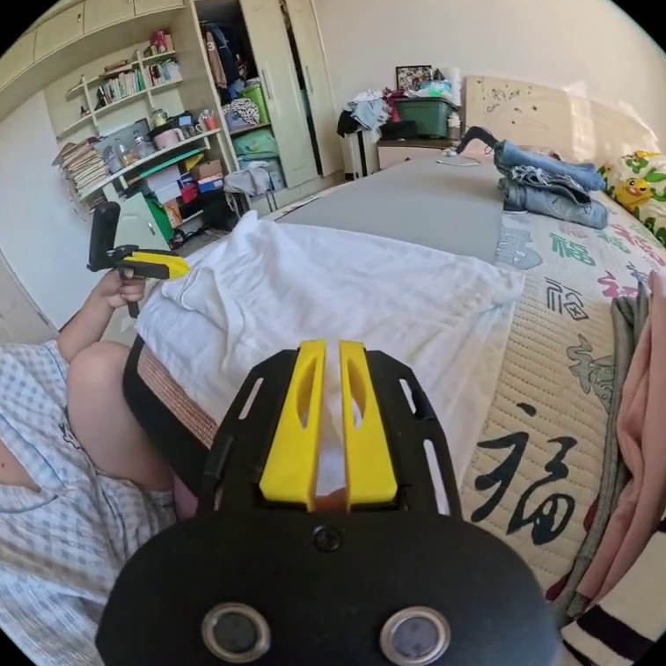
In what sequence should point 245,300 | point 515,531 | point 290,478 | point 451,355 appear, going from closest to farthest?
point 290,478, point 515,531, point 451,355, point 245,300

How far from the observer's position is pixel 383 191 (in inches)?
28.23

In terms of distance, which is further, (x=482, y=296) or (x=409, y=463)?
(x=482, y=296)

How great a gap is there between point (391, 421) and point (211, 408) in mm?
276

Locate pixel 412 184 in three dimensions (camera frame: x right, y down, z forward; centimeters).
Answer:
(28.4, -53.3, 78.6)

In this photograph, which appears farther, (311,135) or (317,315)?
(311,135)

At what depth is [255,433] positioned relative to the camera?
0.237ft

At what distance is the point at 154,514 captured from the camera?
41.8 cm

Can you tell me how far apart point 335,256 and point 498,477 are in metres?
0.407

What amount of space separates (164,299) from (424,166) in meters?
1.256

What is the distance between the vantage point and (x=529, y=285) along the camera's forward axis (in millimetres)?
341

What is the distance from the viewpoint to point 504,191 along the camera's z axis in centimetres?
62.8

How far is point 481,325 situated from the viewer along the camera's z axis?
11.32 inches

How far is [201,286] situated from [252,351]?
0.245 m

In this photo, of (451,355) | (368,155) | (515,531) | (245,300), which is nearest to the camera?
(515,531)

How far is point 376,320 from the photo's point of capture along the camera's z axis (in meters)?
0.308

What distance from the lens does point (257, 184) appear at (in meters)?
1.673

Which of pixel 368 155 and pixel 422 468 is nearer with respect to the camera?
pixel 422 468

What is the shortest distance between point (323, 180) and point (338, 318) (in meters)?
3.346

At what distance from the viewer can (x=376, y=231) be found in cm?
50.6

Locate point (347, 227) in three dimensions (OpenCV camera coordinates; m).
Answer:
(0.033, -0.240, 0.543)

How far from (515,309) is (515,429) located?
0.187 metres

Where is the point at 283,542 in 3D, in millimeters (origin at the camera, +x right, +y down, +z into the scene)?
(-10, 44, 41)
